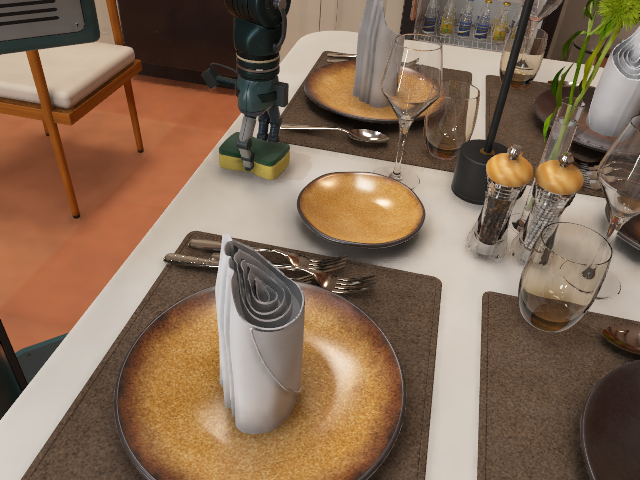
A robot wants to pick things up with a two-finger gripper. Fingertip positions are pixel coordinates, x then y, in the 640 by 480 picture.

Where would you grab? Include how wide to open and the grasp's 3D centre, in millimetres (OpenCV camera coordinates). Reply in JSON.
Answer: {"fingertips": [[484, 160], [530, 184]], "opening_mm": 65, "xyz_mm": [218, -79, 664]}

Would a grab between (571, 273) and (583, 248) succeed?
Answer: No

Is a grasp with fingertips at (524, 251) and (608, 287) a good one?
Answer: Yes

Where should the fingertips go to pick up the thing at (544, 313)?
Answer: [[519, 259], [603, 294]]

